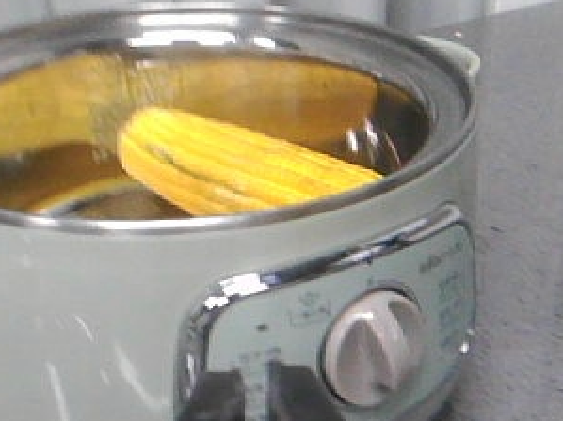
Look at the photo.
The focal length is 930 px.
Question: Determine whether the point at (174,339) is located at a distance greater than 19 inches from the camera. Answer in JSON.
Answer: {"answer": false}

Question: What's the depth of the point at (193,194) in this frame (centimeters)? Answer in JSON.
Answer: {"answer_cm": 44.0}

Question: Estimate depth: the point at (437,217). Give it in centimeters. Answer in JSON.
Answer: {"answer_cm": 31.6}

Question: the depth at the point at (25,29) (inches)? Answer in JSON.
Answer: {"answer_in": 17.3}

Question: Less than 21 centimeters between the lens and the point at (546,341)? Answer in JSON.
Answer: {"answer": false}

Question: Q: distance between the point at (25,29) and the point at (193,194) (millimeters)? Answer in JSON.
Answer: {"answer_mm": 112}

